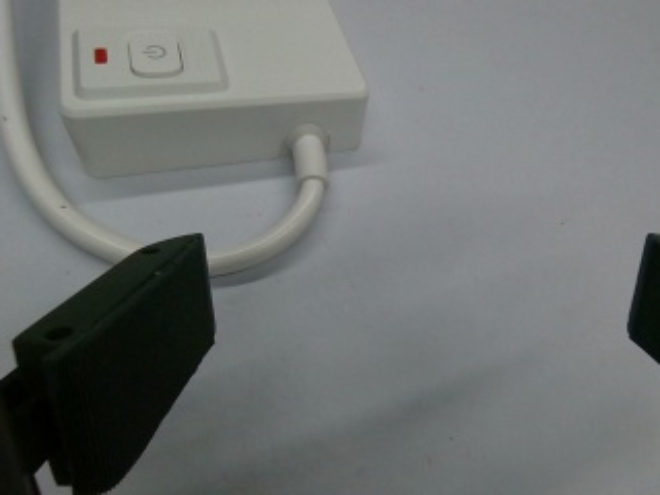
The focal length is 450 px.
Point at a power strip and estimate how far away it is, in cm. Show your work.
Pixel: (199, 77)
Endpoints: (60, 88), (366, 88)
Apparent size = 366 − 60 = 306 px
Physical size ≈ 8.3 cm
Distance = focal length × physical size / apparent size = 450 × 8.3 / 306 = 12.2 cm
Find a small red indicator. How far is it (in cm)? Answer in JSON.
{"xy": [102, 56], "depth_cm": 12.3}
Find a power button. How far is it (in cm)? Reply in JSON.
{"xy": [153, 46], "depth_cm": 12.8}
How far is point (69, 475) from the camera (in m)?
0.06
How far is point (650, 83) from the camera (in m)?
0.23
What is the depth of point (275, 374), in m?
0.11
